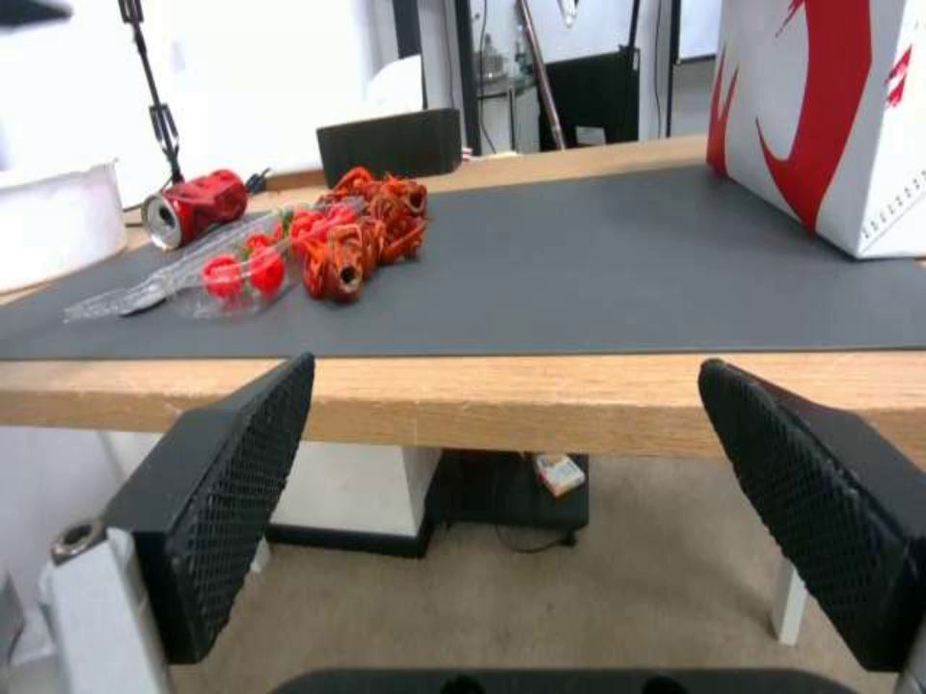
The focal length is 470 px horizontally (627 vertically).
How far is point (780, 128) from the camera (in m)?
0.327
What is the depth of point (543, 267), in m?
0.338
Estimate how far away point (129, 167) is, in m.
1.054
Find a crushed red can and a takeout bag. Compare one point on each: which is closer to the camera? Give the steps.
Crushed red can: pixel (193, 204), depth ≈ 57.7 cm
Takeout bag: pixel (820, 106), depth ≈ 28.6 cm
Comparison: 28.6 < 57.7
Closer: takeout bag
